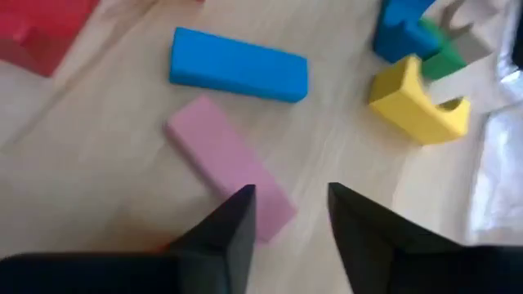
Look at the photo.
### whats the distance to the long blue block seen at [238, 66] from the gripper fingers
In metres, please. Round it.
0.07 metres

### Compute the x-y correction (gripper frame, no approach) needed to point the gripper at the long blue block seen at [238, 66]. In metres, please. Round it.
0.02 metres to the left; 0.05 metres up

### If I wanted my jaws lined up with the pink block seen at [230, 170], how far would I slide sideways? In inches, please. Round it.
1 inch to the left

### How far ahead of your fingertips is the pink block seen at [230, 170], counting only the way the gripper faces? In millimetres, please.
29 millimetres

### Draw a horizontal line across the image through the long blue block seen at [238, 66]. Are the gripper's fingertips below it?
yes

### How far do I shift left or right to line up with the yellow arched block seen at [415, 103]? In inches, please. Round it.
3 inches to the right

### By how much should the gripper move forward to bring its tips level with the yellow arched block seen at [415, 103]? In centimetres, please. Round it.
7 centimetres

